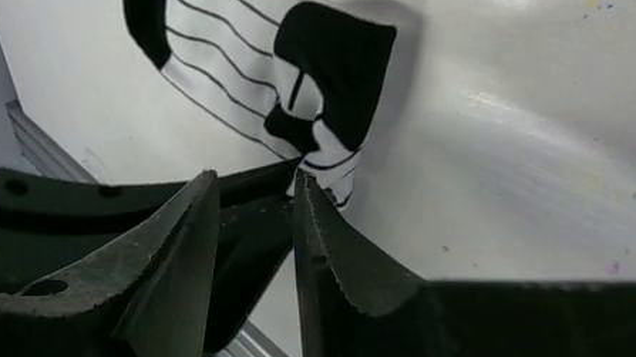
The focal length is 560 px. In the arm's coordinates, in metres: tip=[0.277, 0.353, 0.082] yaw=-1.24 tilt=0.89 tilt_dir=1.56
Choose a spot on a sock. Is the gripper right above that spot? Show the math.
Sock: pixel (283, 67)
Spot straight below the gripper: (416, 97)
Error right in the image ~ -0.049 m
Error up in the image ~ -0.004 m
Image right, in the arm's axes = (cos(yaw), sin(yaw)) = (cos(-1.24), sin(-1.24)) = (0.325, -0.946)
Image up, in the arm's axes = (-sin(yaw), cos(yaw)) = (0.946, 0.325)
Move = error right * image right + error up * image up = -0.049 * (0.325, -0.946) + (-0.004) * (0.946, 0.325) = (-0.020, 0.045) m
Target = tip + move = (0.277, 0.353) + (-0.020, 0.045) = (0.257, 0.398) m
Length of the move = sqrt((-0.020)**2 + 0.045**2) = 0.049 m
Lined up (within 0.02 m)? 0.049 >= 0.02, so no
